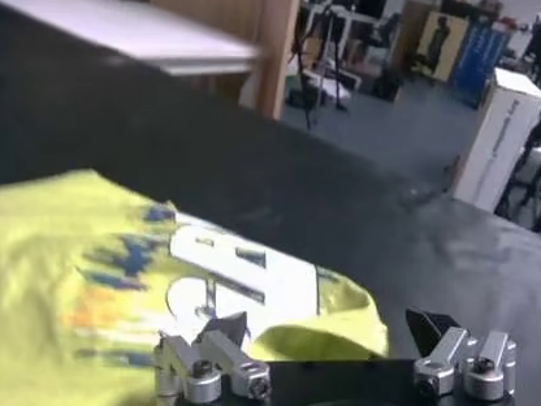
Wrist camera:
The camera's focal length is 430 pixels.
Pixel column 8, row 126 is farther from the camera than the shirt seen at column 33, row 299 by 24 centimeters.
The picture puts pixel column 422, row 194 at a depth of 52 centimeters.
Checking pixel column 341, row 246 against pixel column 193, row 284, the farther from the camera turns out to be pixel column 341, row 246.
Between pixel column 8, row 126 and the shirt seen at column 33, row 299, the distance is 31 centimeters.
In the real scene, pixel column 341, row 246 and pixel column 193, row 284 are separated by 18 centimeters, point to point.
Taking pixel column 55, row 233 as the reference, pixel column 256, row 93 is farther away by 108 centimeters.
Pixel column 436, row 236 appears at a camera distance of 43 centimeters.
